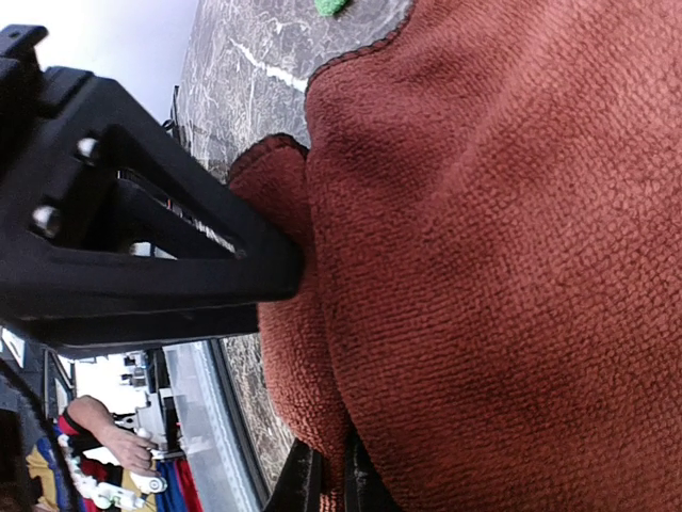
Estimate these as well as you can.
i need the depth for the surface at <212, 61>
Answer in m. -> 0.297 metres.
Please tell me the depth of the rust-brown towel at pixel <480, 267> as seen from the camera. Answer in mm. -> 67 millimetres.
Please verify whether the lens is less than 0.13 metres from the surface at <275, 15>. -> No.
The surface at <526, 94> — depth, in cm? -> 6.0 centimetres.
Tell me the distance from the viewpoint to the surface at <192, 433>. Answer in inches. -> 19.4 inches.
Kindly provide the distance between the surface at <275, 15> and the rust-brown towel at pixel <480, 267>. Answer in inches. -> 7.2 inches.
